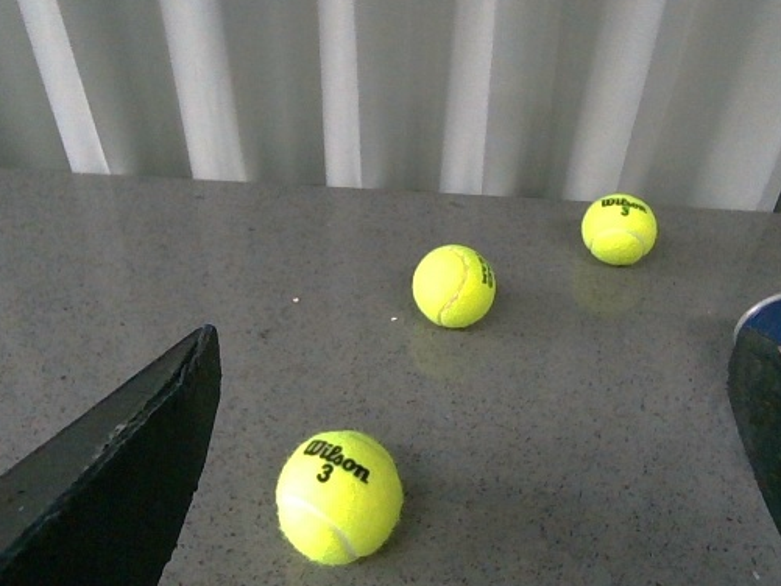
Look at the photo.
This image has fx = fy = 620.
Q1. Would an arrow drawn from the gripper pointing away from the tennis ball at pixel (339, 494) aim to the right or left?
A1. right

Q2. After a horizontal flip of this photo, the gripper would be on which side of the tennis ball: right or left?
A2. left

